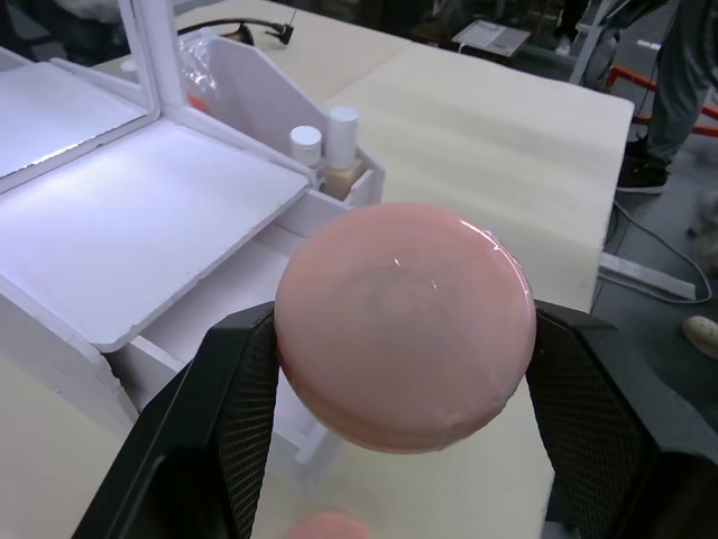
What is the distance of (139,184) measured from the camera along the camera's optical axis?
268 mm

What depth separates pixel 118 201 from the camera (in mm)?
256

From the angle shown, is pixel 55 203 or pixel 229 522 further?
pixel 55 203

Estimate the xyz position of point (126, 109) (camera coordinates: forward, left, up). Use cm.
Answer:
(28.3, 15.1, 10.3)

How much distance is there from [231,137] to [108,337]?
6.13 inches

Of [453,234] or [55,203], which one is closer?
[453,234]

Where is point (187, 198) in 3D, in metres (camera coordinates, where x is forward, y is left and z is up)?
(0.262, 0.102, 0.042)

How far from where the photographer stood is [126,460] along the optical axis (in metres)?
0.060

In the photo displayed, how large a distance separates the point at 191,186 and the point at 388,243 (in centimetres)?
21.1

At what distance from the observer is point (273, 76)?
0.378 metres

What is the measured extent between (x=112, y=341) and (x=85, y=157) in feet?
0.490

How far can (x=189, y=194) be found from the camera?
26.4 cm

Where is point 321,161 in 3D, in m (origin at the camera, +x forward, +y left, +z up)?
(0.328, 0.028, 0.079)

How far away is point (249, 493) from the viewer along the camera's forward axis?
73 millimetres

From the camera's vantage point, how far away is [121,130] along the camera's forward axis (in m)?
0.283

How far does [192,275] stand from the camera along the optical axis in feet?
0.716

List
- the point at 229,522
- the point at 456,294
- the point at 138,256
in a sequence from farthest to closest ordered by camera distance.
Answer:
the point at 138,256 > the point at 456,294 > the point at 229,522

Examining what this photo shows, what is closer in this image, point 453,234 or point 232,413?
point 232,413

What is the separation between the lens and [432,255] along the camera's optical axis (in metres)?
0.093

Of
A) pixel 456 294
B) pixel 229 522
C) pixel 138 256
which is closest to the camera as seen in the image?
pixel 229 522

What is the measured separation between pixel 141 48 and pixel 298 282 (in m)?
0.253

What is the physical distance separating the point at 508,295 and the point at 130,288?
186 mm
